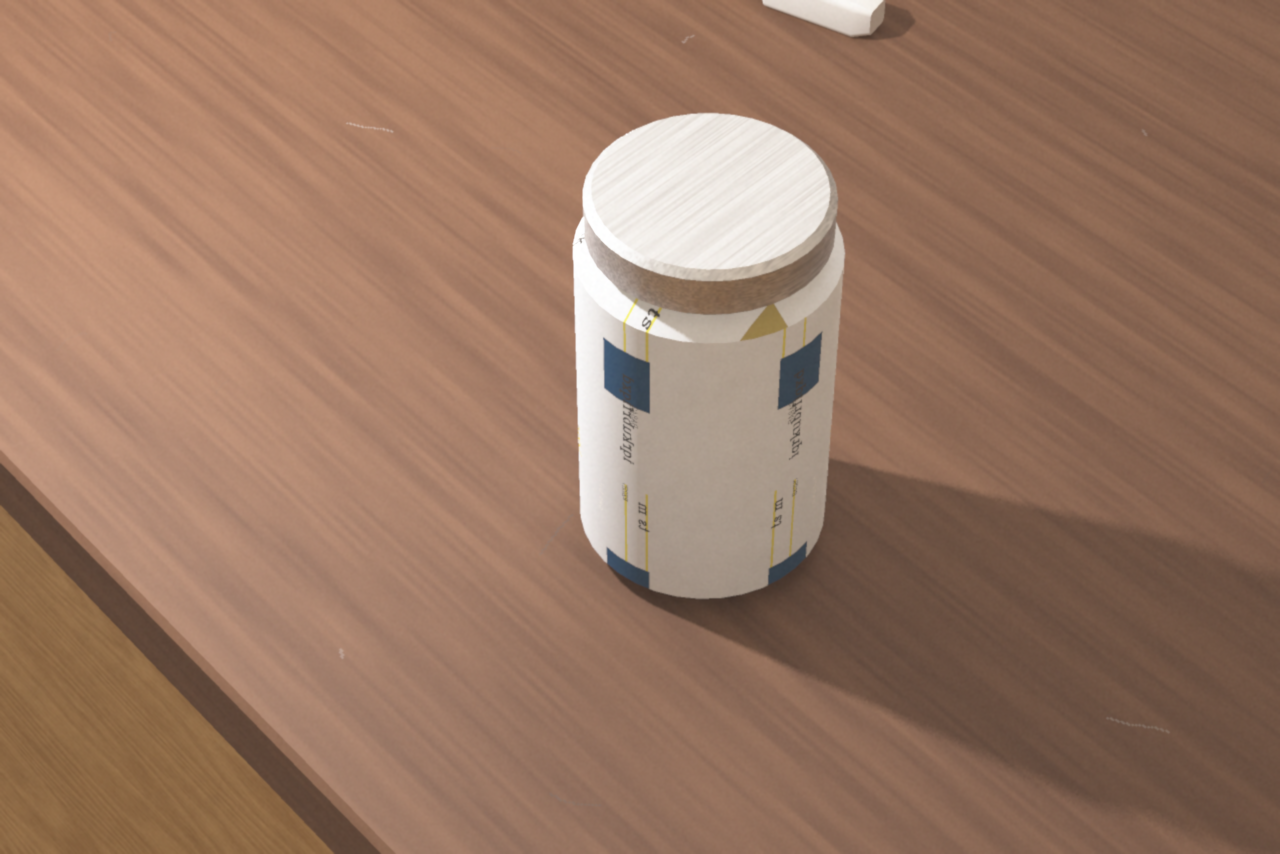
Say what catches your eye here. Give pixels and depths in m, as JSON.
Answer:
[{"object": "jar", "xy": [706, 352], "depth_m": 0.600}]

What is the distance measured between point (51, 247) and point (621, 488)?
233mm

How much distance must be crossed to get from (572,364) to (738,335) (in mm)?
147

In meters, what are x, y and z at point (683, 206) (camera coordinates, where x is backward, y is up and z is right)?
(-0.603, 0.054, 0.011)

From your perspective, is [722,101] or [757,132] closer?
[757,132]

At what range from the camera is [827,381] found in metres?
0.64

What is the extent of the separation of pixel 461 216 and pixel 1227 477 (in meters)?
0.25

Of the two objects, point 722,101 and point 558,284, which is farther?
point 722,101

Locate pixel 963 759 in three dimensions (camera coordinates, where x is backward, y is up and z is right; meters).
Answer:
(-0.637, -0.086, 0.084)

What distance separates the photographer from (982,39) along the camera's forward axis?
85.0 centimetres

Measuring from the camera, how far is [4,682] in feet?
5.43

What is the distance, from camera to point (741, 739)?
0.64 m

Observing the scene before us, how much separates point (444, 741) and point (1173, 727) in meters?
0.19

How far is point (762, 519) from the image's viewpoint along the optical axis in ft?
2.13

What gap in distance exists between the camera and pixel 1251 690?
0.65m

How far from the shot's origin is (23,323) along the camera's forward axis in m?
0.75

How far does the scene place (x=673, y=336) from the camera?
1.965ft

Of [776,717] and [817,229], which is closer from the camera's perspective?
[817,229]
